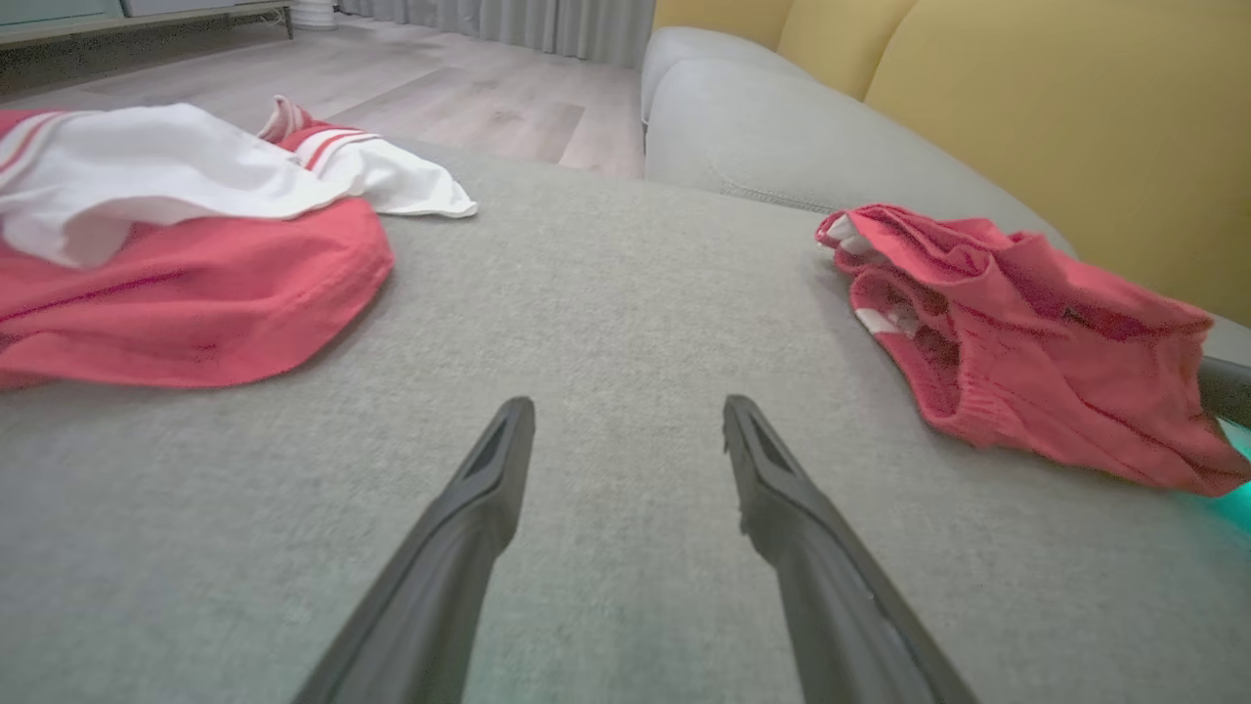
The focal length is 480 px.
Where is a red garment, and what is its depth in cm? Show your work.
Location: (1044, 353)
Edge pixels: (1013, 446), (1057, 252)
Span in the image = sqrt((1057 - 1013)^2 + (446 - 252)^2) = 199 px
Physical span ≈ 7.9 cm
Depth = focal length * physical span / span in the image = 480 * 7.9 / 199 = 19.1 cm
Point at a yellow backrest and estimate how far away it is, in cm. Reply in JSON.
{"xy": [1083, 94], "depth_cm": 70.4}
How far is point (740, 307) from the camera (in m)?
0.24
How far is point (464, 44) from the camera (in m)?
2.81
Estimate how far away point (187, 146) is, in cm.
18.9
